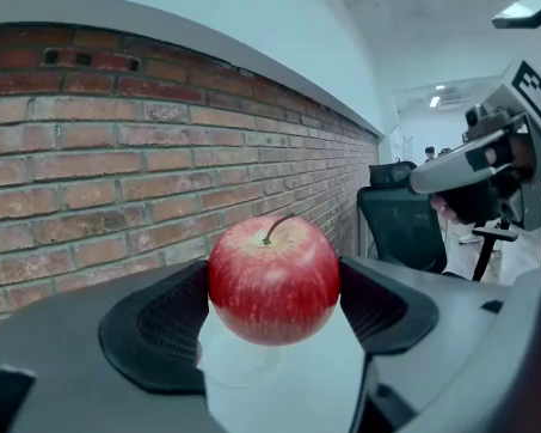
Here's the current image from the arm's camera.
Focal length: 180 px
Query: How distant is the apple near 274,279 from the surface at 301,58? (Unit: centimeters) Roughly is fine. Format: JSON
Result: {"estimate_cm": 74}
Query: I'm trying to figure out if the apple near 274,279 or the surface at 148,181 is closer to the camera. Which? Format: JSON
Result: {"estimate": "apple near 274,279"}
Query: What depth does the camera see the surface at 290,154 at? (Unit: centimeters) Roughly is fine. Format: JSON
Result: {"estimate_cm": 71}
Query: How far from the surface at 379,68 is the surface at 290,154? (Unit: centimeters) Roughly is fine. Format: JSON
Result: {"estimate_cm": 276}
Query: which is deeper the surface at 143,65 or the surface at 301,58
Format: JSON
Result: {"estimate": "surface at 301,58"}
Query: If I'm looking through this camera, how far away is the surface at 262,213? (Unit: centimeters) Roughly is fine. Format: JSON
Result: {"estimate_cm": 62}
Query: Measure the surface at 403,170 to the surface at 262,213, straight line. (Unit: centimeters) Roughly is fine. Format: JSON
Result: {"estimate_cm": 93}
Query: Estimate how far from the lens the surface at 379,68 is. (Unit: centimeters) Roughly is fine. Format: JSON
Result: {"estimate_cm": 189}
